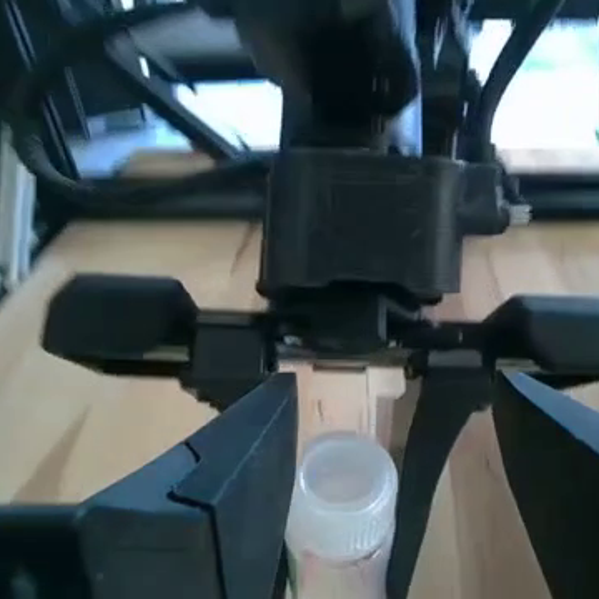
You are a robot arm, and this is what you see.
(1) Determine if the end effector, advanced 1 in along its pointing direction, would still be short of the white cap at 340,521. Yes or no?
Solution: no
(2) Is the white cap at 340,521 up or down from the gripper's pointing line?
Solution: down
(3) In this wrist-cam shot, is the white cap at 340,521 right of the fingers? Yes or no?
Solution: no
